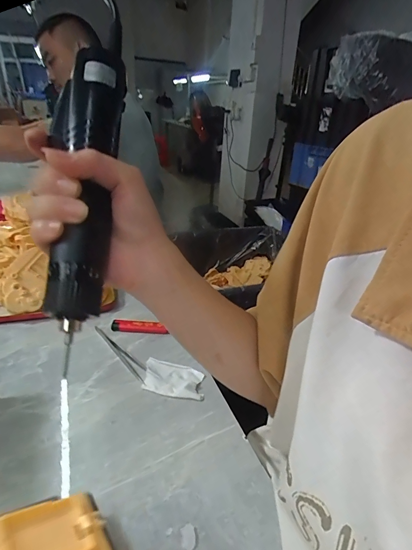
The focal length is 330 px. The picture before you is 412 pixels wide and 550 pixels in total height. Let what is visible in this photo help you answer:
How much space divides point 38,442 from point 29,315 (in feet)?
0.709

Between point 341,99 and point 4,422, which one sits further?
point 341,99

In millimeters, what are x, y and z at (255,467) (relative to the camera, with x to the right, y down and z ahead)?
(46, 176, 304)

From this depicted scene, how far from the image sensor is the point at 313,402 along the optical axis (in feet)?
0.745

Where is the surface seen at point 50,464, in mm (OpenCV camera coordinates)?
(-139, 170, 298)

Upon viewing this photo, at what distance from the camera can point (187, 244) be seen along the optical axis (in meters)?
1.095

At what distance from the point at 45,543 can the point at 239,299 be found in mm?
619

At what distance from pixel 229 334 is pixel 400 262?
0.147 meters

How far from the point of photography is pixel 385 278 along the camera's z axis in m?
0.189

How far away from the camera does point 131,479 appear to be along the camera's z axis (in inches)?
11.38

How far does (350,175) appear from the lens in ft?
0.754

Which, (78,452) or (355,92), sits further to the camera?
(355,92)

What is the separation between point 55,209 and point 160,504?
9.60 inches

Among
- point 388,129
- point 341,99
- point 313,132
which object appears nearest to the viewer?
point 388,129

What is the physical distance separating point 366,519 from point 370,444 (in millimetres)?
41

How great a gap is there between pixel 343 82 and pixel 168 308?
5.495ft

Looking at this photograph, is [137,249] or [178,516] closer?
[137,249]

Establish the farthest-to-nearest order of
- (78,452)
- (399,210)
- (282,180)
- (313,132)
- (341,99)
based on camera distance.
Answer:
1. (282,180)
2. (313,132)
3. (341,99)
4. (78,452)
5. (399,210)

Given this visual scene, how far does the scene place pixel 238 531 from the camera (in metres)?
0.256

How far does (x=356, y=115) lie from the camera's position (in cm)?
149.1

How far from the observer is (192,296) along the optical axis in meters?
0.262

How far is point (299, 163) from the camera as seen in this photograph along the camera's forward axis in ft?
5.905

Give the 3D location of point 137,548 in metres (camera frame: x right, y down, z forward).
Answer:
(-0.050, 0.201, 0.244)
